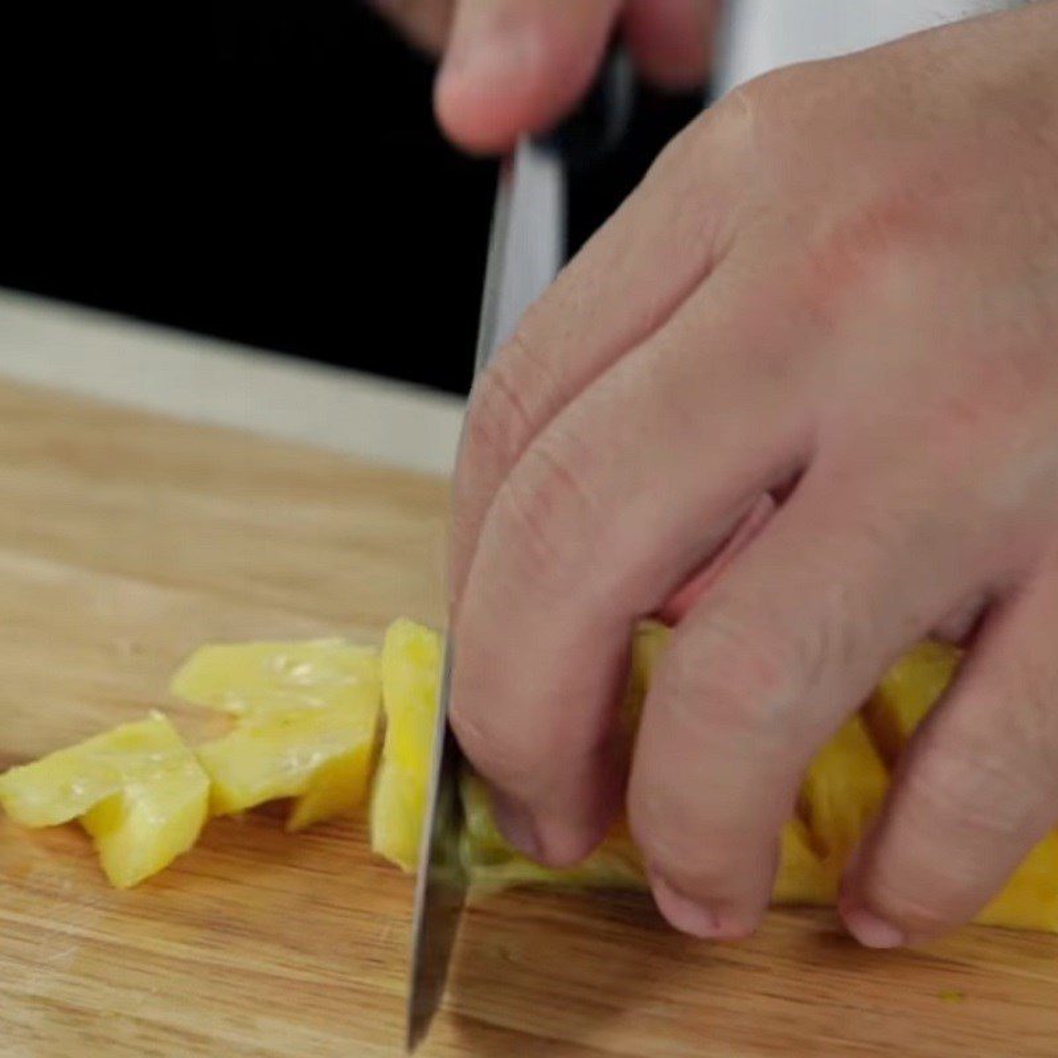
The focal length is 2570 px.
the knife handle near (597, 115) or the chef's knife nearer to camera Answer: the chef's knife
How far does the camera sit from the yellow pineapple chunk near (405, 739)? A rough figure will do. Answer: 30 cm
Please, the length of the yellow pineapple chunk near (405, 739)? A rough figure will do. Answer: 3 cm
